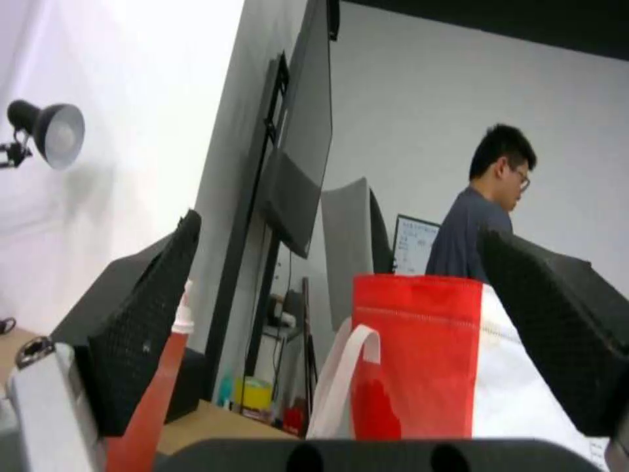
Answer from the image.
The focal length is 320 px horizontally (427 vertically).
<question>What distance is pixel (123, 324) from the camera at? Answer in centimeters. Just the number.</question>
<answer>8</answer>
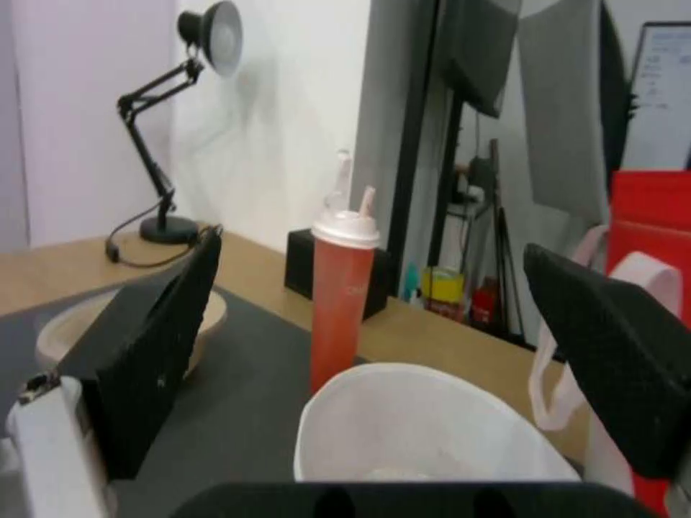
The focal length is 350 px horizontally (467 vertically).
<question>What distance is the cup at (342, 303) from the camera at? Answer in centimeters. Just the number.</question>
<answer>44</answer>
